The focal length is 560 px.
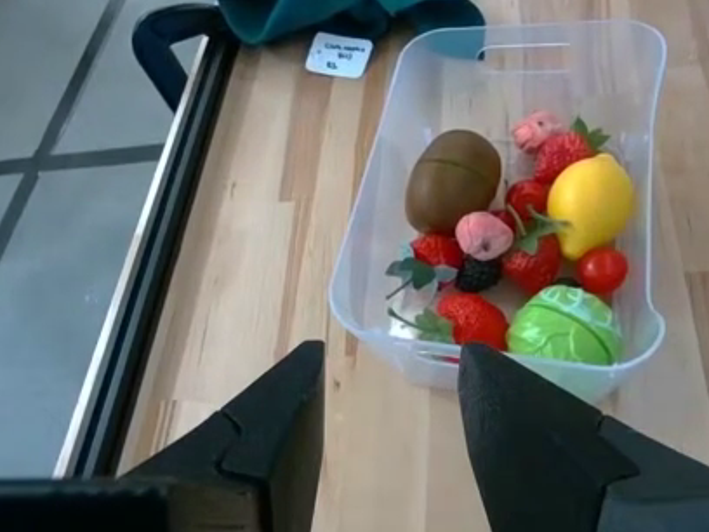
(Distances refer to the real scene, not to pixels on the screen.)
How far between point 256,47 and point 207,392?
31.2 centimetres

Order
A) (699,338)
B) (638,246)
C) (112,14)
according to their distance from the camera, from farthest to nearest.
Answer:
(112,14) > (638,246) > (699,338)

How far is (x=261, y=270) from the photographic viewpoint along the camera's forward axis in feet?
1.223

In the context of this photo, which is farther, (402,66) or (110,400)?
(402,66)

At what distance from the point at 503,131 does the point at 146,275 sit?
0.258m

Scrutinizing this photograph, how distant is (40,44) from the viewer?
2.398m

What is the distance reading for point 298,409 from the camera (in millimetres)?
76

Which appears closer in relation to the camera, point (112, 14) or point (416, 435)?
point (416, 435)

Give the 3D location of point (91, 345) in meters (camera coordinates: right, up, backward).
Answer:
(-0.706, -0.213, -1.498)

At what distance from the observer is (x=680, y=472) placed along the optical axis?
61 millimetres

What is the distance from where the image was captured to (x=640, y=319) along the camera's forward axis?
29.2 cm

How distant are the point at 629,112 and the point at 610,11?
0.340 ft

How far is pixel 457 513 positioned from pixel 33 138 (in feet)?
7.410

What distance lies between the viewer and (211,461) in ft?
0.203

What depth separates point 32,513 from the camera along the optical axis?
3.4 cm

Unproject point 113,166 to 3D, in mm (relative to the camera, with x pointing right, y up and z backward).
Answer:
(-796, 330, -1857)

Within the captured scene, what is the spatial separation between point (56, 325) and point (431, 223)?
1.541 meters

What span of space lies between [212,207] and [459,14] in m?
0.229

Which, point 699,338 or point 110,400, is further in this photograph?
point 110,400

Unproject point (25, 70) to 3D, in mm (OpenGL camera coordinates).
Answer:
(-1370, 813, -2327)

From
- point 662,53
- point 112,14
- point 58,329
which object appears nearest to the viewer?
point 662,53

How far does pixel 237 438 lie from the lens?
0.067 meters

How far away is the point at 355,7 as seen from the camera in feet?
1.435
